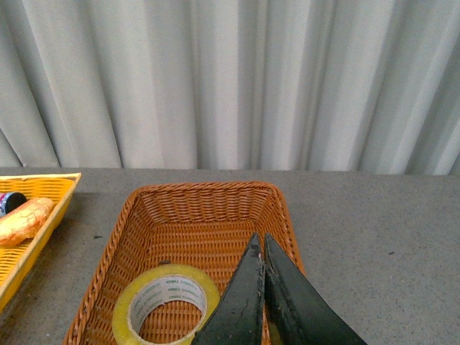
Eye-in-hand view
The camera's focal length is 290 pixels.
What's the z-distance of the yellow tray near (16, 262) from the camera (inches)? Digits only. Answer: 16.3
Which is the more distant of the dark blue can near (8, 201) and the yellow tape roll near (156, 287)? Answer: dark blue can
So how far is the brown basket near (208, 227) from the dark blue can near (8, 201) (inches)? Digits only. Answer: 13.0
